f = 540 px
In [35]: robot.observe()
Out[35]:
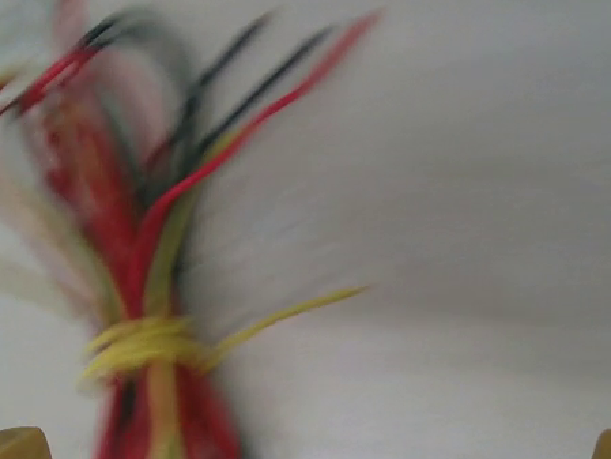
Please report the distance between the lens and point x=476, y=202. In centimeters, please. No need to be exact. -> around 17 cm
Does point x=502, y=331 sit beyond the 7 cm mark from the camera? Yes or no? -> yes
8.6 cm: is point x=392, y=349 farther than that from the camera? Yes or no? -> yes
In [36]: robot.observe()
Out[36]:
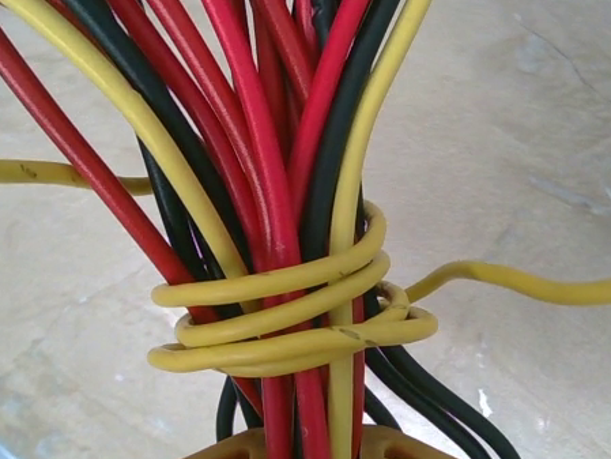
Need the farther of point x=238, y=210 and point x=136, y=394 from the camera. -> point x=136, y=394
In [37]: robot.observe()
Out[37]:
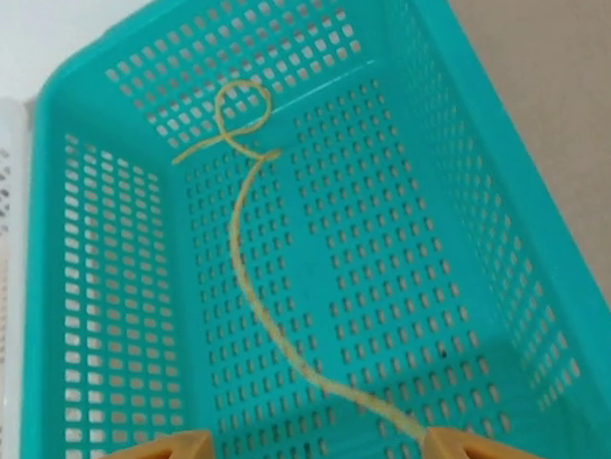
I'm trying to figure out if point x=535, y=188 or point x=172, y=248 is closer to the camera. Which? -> point x=535, y=188
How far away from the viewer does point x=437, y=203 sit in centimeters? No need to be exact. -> around 33 cm
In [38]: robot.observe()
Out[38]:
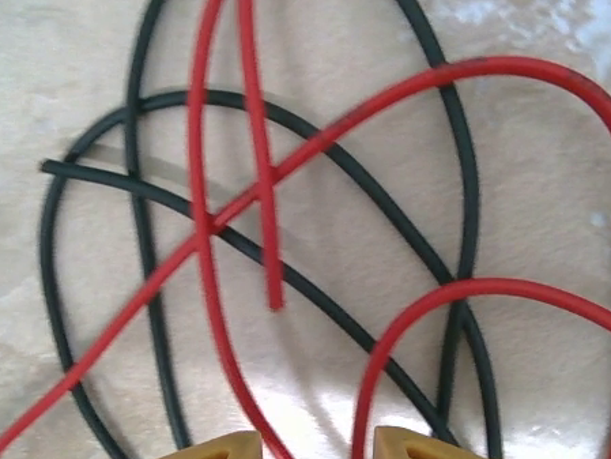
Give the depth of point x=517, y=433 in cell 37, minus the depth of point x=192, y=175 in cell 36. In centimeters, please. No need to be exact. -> 19 cm
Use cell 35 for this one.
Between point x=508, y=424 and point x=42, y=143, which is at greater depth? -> point x=42, y=143
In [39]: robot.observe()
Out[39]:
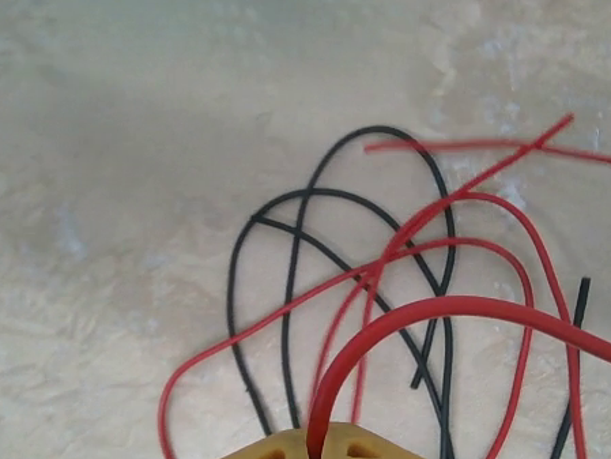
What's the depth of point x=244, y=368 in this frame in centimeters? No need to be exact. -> around 25 cm
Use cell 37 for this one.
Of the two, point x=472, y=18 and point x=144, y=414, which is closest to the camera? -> point x=144, y=414
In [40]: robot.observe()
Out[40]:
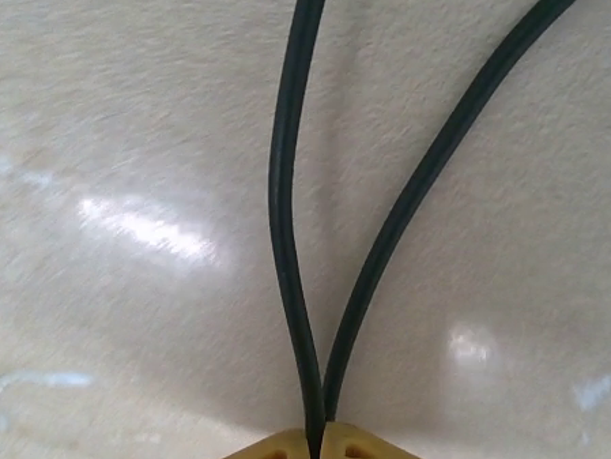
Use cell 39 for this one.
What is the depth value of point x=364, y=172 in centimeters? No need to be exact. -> around 25 cm
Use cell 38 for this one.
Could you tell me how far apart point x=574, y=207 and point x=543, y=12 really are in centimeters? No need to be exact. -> around 4 cm
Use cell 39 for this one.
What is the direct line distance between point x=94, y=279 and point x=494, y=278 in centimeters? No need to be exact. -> around 20 cm
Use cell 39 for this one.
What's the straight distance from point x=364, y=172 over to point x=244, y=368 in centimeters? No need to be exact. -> around 11 cm
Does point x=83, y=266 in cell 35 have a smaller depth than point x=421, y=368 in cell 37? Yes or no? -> yes
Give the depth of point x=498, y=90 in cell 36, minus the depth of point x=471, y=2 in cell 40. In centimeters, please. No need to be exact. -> 9 cm
